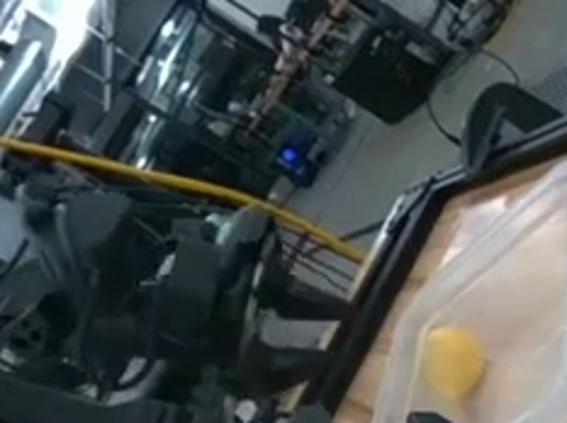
Should the camera swing right or left to bring the lemon toward the centre of the view?
1: left
2: right
2

If the lemon were slid straight up to the top edge of the photo, would it still be in the left half?
1: no
2: yes
1

